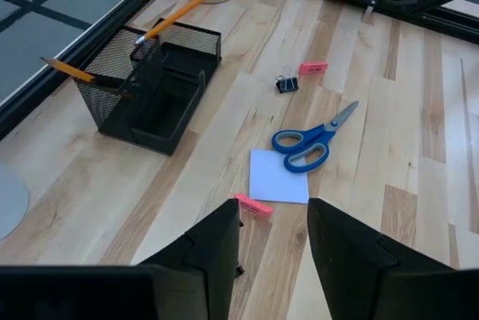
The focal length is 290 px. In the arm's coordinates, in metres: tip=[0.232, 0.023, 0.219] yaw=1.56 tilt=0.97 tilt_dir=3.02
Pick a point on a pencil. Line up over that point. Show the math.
Pencil: pixel (53, 62)
Going straight down, the gripper lands at: (224, 308)
Offset right in the image: about -0.184 m
Offset up in the image: about 0.186 m
Image right, in the arm's axes = (cos(yaw), sin(yaw)) = (cos(1.56), sin(1.56)) = (0.011, 1.000)
Image up, in the arm's axes = (-sin(yaw), cos(yaw)) = (-1.000, 0.011)
Move = offset right * image right + offset up * image up = -0.184 * (0.011, 1.000) + 0.186 * (-1.000, 0.011) = (-0.188, -0.182) m
New position = tip + move = (0.232, 0.023) + (-0.188, -0.182) = (0.044, -0.159) m
Distance to move = sqrt((-0.188)^2 + (-0.182)^2) = 0.262 m
Lined up before moving (within 0.02 m)? 0.262 >= 0.02, so no
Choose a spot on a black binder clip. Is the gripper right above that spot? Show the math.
Black binder clip: pixel (287, 84)
Going straight down, the gripper lands at: (224, 308)
Offset right in the image: about 0.083 m
Offset up in the image: about 0.324 m
Image right, in the arm's axes = (cos(yaw), sin(yaw)) = (cos(1.56), sin(1.56)) = (0.011, 1.000)
Image up, in the arm's axes = (-sin(yaw), cos(yaw)) = (-1.000, 0.011)
Move = offset right * image right + offset up * image up = 0.083 * (0.011, 1.000) + 0.324 * (-1.000, 0.011) = (-0.323, 0.087) m
New position = tip + move = (0.232, 0.023) + (-0.323, 0.087) = (-0.091, 0.110) m
Distance to move = sqrt((-0.323)^2 + 0.087^2) = 0.335 m
Lined up (within 0.02 m)? 0.335 >= 0.02, so no
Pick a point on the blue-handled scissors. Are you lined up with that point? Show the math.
Blue-handled scissors: pixel (313, 138)
Going straight down, the gripper lands at: (224, 308)
Offset right in the image: about 0.114 m
Offset up in the image: about 0.218 m
Image right, in the arm's axes = (cos(yaw), sin(yaw)) = (cos(1.56), sin(1.56)) = (0.011, 1.000)
Image up, in the arm's axes = (-sin(yaw), cos(yaw)) = (-1.000, 0.011)
Move = offset right * image right + offset up * image up = 0.114 * (0.011, 1.000) + 0.218 * (-1.000, 0.011) = (-0.217, 0.116) m
New position = tip + move = (0.232, 0.023) + (-0.217, 0.116) = (0.015, 0.139) m
Distance to move = sqrt((-0.217)^2 + 0.116^2) = 0.246 m
Lined up (within 0.02 m)? 0.246 >= 0.02, so no
